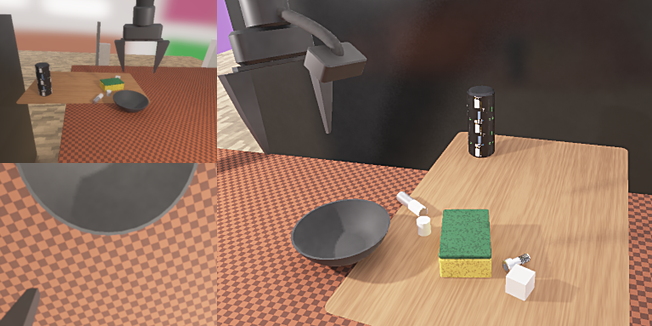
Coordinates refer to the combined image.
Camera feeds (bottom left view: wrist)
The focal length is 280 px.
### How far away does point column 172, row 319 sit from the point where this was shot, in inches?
14 in

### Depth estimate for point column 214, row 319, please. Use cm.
35 cm

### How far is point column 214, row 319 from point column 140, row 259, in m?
0.13 m

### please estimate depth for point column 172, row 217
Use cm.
29 cm

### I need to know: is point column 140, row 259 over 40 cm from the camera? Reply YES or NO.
NO

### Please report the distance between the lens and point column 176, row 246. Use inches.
12 in

